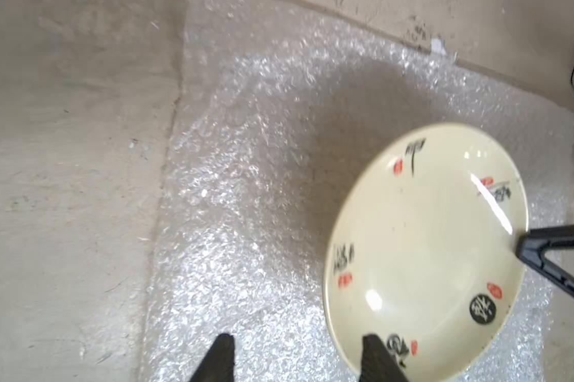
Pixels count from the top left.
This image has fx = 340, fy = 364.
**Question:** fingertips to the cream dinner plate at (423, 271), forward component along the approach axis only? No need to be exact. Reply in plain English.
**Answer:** Ignoring sideways offset, the cream dinner plate at (423, 271) is ahead of the fingertips along the approach axis by 0.11 meters.

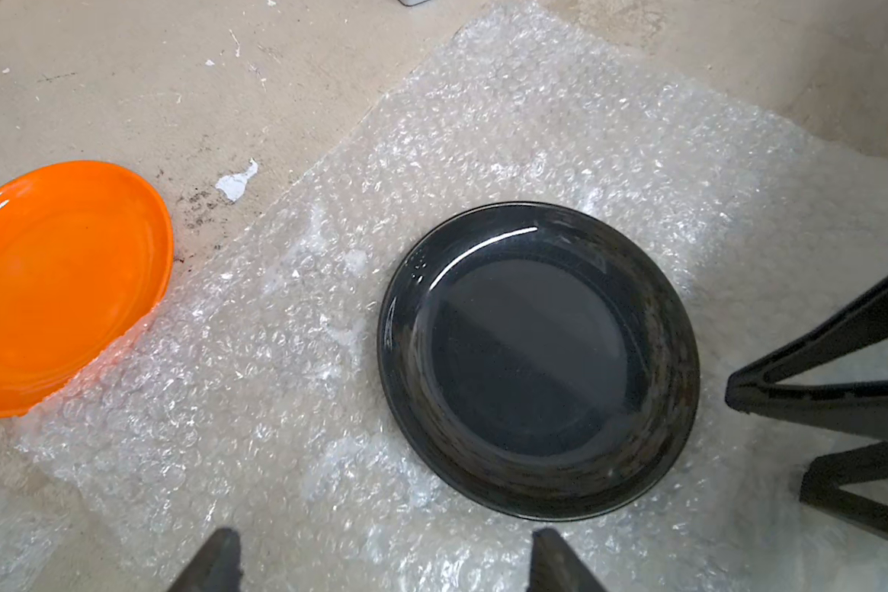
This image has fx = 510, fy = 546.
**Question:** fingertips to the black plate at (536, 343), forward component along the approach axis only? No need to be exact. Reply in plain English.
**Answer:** Ignoring sideways offset, the black plate at (536, 343) is ahead of the fingertips along the approach axis by 0.16 meters.

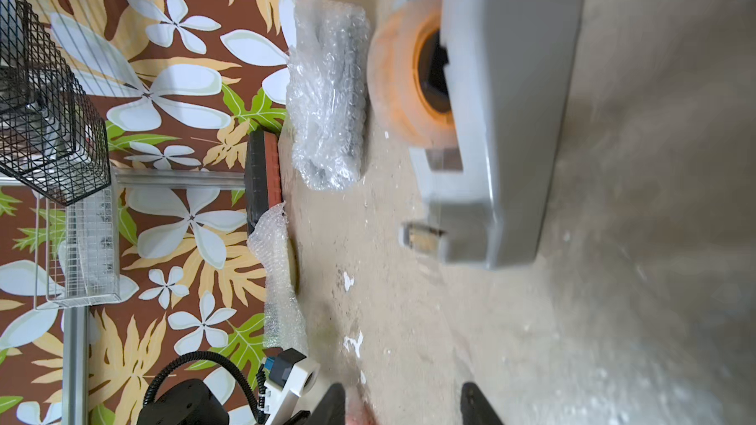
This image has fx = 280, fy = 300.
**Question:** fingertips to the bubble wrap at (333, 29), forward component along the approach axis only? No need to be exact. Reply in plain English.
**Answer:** Ignoring sideways offset, the bubble wrap at (333, 29) is ahead of the fingertips along the approach axis by 0.20 meters.

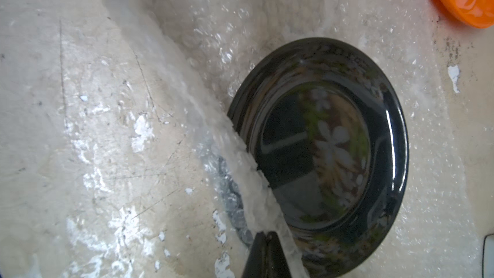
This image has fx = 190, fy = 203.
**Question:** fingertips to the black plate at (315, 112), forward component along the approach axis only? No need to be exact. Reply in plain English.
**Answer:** Ignoring sideways offset, the black plate at (315, 112) is ahead of the fingertips along the approach axis by 0.07 meters.

